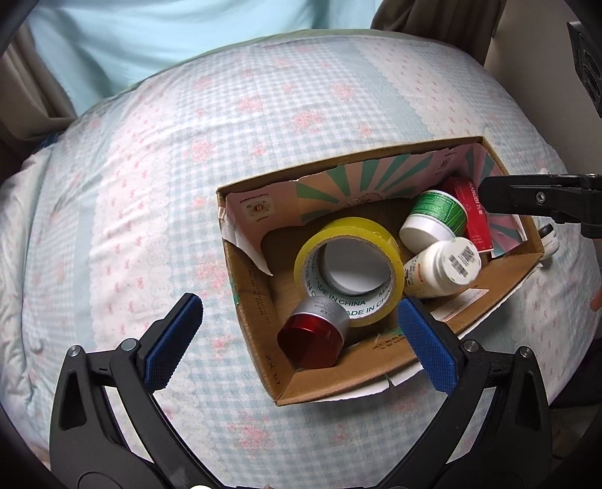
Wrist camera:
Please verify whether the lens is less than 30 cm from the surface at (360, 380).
Yes.

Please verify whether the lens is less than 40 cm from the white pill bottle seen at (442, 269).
Yes.

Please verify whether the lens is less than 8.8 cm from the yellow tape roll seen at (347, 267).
No.

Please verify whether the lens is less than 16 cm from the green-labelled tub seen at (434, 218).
No.

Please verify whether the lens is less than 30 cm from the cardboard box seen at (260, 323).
Yes.

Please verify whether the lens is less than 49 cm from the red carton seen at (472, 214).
Yes.

